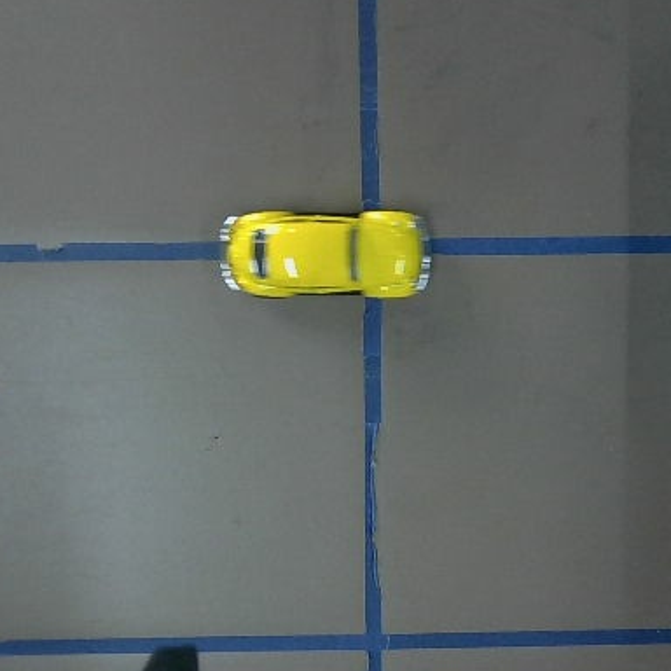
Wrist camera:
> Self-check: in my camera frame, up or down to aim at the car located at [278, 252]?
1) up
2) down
1
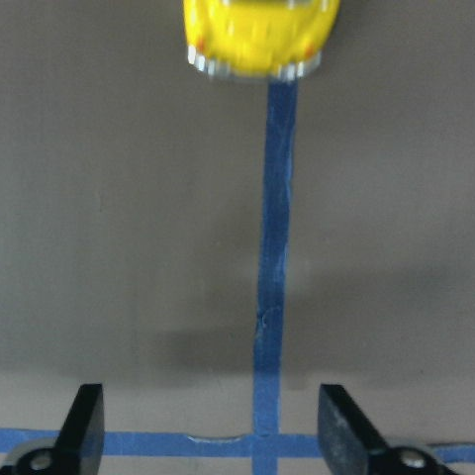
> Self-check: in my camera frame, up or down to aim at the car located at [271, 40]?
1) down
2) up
2
